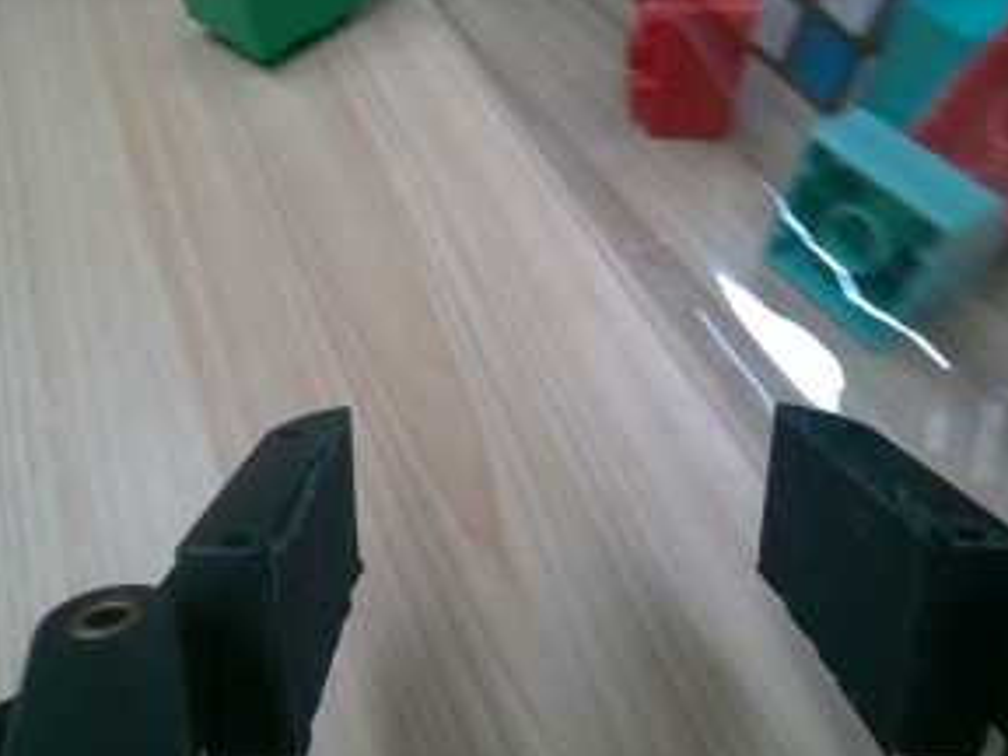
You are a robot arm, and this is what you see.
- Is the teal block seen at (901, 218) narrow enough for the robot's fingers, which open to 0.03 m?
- No
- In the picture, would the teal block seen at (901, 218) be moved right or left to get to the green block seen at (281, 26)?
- Left
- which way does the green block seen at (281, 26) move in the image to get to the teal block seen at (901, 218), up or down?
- Down
